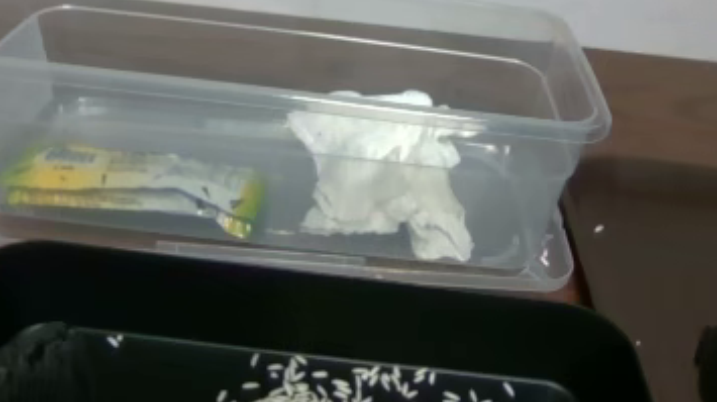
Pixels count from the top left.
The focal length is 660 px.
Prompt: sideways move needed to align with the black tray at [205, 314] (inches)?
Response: left 3 in

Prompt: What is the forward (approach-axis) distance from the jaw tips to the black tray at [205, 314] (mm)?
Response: 148 mm

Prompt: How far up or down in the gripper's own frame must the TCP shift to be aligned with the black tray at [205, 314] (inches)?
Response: down 5 in

